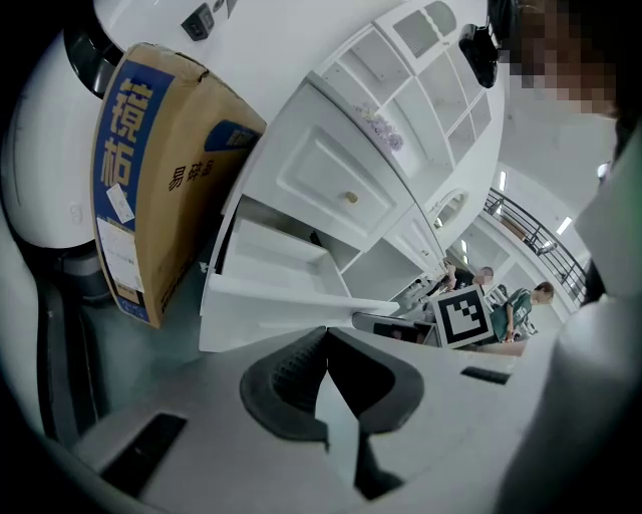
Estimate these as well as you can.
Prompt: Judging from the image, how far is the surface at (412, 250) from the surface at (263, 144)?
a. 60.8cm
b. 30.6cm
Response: a

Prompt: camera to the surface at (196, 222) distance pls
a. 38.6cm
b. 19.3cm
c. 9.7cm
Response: a

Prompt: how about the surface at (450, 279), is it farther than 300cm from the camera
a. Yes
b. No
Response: b

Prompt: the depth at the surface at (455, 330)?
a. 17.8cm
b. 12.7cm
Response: b

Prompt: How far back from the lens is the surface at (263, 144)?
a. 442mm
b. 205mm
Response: b

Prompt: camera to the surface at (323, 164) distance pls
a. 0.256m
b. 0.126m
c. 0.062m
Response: a

